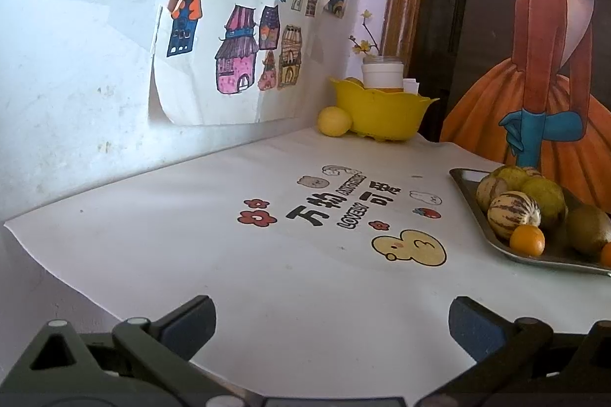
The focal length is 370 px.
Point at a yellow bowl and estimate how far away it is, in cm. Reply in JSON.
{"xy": [379, 114], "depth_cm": 64.5}
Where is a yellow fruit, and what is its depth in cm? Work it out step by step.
Location: (335, 121)
Endpoints: (318, 114), (348, 129)
Span in pixels = √((348 - 318)² + (129 - 114)²) = 34 px
True span ≈ 6.0 cm
Distance = focal length · true span / span in pixels = 370 · 6.0 / 34 = 65.3 cm
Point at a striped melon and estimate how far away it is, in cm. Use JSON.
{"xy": [514, 210], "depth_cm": 31.0}
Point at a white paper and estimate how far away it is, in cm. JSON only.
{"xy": [316, 317], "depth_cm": 19.0}
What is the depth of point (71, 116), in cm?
23.1
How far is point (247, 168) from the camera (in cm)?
40.0
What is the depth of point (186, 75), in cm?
33.9
